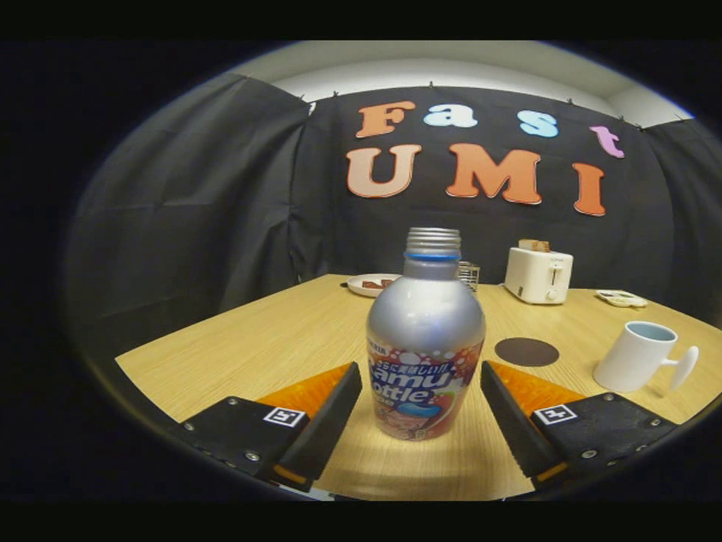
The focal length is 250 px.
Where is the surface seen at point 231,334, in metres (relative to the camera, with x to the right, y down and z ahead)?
(-0.221, 0.114, 0.357)

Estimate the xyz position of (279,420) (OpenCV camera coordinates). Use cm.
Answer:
(-3.4, 6.2, 7.3)

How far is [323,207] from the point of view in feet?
3.36

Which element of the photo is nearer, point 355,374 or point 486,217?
point 355,374

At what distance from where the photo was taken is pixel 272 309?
1.625 feet

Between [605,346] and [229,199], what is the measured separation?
1159 mm

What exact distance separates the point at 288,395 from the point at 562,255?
615 millimetres

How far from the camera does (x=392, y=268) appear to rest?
942mm

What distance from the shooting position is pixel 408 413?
12.6 cm

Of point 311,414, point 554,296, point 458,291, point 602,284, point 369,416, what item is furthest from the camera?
point 602,284

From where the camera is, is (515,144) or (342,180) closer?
(515,144)

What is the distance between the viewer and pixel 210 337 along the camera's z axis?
1.108 feet

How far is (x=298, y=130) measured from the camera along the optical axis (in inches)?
38.11

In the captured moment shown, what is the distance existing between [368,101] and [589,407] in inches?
49.60

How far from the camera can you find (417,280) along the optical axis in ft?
0.41

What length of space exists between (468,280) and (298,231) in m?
0.77

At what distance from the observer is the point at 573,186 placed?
60.1 cm

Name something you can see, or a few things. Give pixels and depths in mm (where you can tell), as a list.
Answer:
- bottle [425, 339]: 109 mm
- dark coaster [526, 351]: 263 mm
- toaster [538, 274]: 456 mm
- white cup [638, 356]
- table [263, 339]: 345 mm
